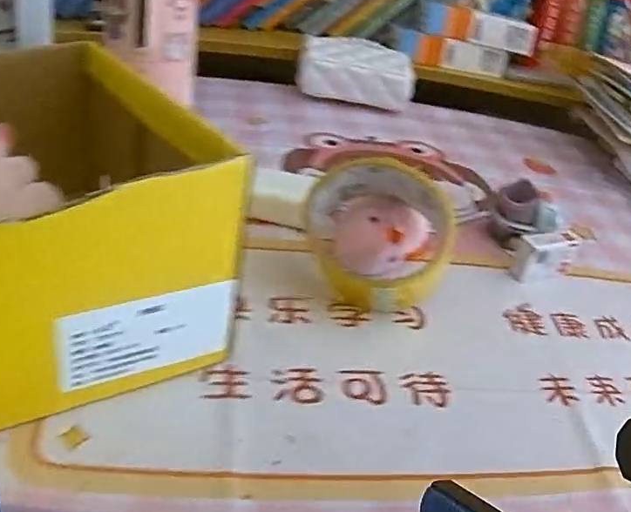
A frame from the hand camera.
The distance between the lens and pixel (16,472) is twenty-four centimetres.
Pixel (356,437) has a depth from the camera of thirty centimetres.
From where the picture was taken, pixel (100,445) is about twenty-seven centimetres away.
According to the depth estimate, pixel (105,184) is forty-two centimetres from the camera.
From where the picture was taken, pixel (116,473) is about twenty-six centimetres away.
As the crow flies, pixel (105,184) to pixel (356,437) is twenty-four centimetres.
